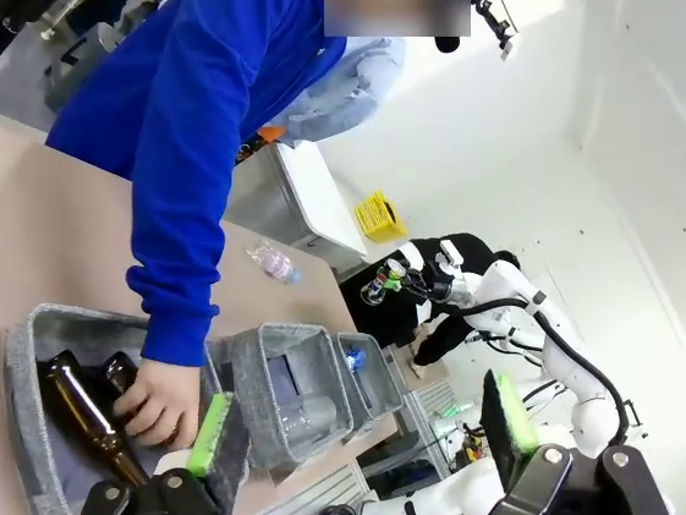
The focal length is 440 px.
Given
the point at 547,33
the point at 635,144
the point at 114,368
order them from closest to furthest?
the point at 114,368 < the point at 547,33 < the point at 635,144

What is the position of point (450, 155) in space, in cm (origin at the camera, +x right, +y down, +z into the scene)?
(81.6, -77.5, 324.4)

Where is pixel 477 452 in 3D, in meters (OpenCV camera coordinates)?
(0.774, 1.107, 2.288)

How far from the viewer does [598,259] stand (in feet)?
10.851

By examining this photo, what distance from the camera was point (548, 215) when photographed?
354.5 cm

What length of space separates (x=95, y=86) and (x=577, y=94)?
317.3cm

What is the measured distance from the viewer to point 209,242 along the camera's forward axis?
0.491 metres

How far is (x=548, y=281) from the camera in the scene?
3.484 metres

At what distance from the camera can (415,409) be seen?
1.979 metres

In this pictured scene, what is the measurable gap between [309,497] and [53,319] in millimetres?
756

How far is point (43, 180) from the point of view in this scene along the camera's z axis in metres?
0.530

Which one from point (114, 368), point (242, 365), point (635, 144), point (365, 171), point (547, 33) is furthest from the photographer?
point (365, 171)

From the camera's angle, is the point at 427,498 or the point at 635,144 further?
the point at 635,144

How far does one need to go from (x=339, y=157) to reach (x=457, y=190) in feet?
4.775

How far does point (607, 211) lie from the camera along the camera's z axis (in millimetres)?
3306

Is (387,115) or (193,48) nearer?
(193,48)

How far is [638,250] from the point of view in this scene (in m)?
3.133

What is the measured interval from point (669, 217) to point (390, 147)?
197.6 centimetres

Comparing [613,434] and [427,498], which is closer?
[613,434]

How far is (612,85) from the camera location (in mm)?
2228

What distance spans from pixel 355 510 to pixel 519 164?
342.1 centimetres

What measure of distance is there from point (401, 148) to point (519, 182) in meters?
1.367

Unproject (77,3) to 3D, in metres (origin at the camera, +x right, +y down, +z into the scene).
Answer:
(-1.417, -1.385, 1.793)
